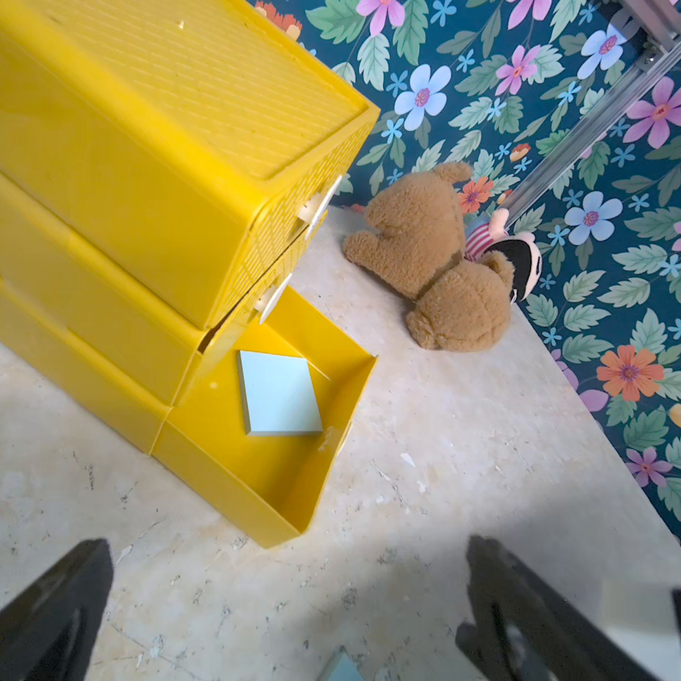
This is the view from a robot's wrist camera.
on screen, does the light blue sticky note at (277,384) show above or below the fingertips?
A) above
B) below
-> A
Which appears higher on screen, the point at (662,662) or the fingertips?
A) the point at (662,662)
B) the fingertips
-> B
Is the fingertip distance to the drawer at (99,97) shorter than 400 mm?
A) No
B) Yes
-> B
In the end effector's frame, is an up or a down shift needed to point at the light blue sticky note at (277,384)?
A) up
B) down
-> B
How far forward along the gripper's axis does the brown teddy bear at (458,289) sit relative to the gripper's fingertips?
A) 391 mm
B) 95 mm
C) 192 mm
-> A
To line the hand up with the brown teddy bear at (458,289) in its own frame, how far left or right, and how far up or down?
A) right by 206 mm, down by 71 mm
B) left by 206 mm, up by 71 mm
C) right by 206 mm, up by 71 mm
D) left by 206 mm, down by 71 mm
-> A
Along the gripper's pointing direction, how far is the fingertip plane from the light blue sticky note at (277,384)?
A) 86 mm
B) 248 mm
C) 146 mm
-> B
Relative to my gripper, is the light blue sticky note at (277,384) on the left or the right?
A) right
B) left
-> B
